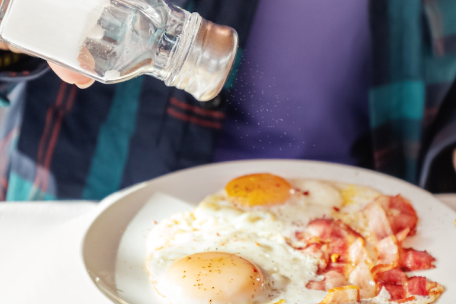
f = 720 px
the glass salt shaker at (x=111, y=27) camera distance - 28.7 cm
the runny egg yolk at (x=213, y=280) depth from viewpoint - 31.1 cm
